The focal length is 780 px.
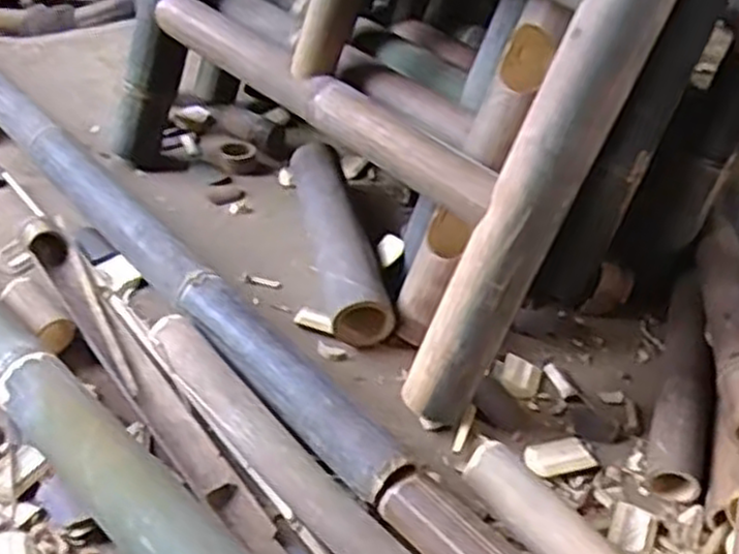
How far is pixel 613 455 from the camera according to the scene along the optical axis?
2.693 ft

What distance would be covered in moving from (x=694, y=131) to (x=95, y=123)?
2.873 feet

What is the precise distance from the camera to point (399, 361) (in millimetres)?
903

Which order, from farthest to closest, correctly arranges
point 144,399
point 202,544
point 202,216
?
point 202,216, point 144,399, point 202,544

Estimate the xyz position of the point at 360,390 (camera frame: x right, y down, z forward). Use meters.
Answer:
(-0.011, 0.127, 0.868)

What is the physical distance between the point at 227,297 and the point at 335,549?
0.305 meters

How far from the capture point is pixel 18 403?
72.0 cm

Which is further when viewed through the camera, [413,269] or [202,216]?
[202,216]

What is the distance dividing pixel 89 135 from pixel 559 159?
31.89 inches

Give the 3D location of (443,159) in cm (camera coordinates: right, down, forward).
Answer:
(7.5, -11.7, 79.3)

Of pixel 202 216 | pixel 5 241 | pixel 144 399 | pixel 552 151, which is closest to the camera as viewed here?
pixel 552 151

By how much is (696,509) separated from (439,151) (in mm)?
436

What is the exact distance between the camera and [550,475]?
0.789 meters

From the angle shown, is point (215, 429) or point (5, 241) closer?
point (215, 429)

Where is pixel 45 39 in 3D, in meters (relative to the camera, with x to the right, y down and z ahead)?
(-0.596, -0.435, 1.461)

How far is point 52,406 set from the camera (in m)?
0.710

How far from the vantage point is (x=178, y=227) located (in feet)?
3.439

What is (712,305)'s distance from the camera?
2.914ft

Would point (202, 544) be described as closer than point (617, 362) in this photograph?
Yes

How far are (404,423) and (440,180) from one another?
258 mm

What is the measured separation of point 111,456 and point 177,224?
1.524 feet

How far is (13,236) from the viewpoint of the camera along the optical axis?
38.02 inches

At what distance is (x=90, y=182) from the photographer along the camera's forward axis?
40.17 inches
